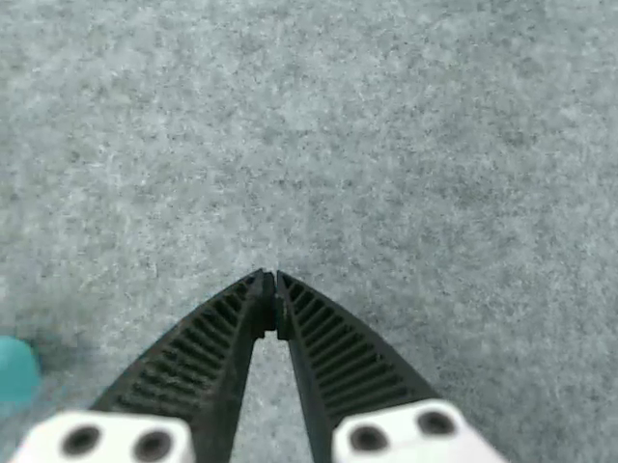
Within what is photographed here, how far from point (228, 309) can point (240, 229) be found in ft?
0.175

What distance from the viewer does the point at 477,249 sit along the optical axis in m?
0.166

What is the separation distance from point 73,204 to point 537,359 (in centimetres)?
17.7

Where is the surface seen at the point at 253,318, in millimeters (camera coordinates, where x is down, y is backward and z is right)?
(25, -117, -14)

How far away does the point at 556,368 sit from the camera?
161 millimetres

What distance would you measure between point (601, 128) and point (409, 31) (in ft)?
0.281

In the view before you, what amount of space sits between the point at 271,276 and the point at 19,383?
8.8 cm

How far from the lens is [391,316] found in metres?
0.160

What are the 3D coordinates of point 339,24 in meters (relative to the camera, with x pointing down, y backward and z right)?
(-0.079, -0.173, 0.014)

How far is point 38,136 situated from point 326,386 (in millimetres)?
139

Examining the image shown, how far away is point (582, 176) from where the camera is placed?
17.2 centimetres

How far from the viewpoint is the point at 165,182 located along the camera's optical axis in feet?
0.531

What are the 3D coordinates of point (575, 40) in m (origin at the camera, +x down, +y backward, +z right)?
(-0.075, -0.179, 0.111)

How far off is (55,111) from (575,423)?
22.1 cm

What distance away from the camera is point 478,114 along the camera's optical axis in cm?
17.3

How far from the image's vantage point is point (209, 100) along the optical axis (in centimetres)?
16.6

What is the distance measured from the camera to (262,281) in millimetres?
127

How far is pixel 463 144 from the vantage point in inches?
6.72
